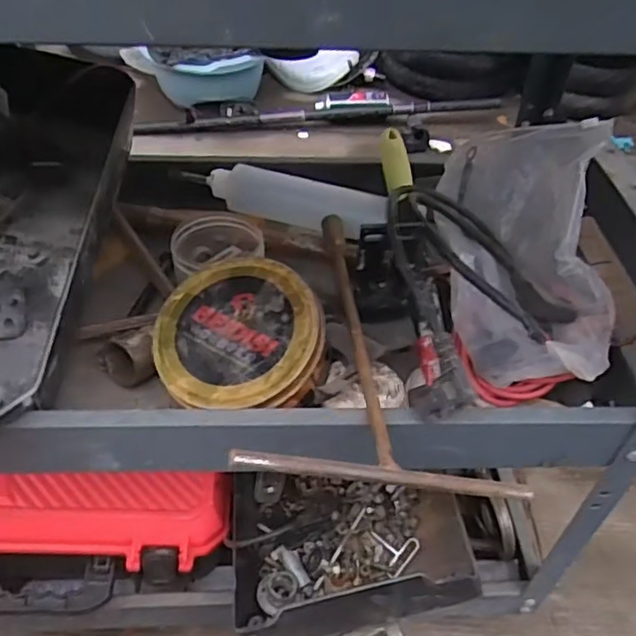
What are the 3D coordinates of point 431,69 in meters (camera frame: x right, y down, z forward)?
(0.315, -0.690, 1.699)

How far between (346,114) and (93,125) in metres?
1.125

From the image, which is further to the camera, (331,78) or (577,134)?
(331,78)

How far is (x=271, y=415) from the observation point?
41.2 centimetres

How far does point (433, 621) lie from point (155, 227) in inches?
21.95

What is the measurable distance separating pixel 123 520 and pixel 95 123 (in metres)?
0.376

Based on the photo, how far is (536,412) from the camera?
42.7 centimetres

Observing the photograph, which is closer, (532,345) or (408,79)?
(532,345)

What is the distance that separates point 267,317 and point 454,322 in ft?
0.520

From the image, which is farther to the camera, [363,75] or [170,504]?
[363,75]

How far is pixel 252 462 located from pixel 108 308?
31.9 centimetres

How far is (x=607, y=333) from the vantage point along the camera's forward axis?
460 millimetres

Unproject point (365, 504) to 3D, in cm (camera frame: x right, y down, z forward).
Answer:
(4.8, 19.1, 62.3)

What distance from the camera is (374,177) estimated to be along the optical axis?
62.3 centimetres

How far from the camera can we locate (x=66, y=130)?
22.02 inches

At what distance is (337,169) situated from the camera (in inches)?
24.89

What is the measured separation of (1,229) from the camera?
0.525 m

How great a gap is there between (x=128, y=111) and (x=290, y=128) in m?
1.113

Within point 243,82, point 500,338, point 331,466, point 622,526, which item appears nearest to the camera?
point 331,466

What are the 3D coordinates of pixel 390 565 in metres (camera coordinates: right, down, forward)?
(0.070, 0.238, 0.589)

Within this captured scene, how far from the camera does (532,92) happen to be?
632 millimetres

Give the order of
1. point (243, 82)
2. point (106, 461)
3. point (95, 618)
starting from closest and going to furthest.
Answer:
point (106, 461) < point (95, 618) < point (243, 82)

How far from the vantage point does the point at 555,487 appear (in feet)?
2.808
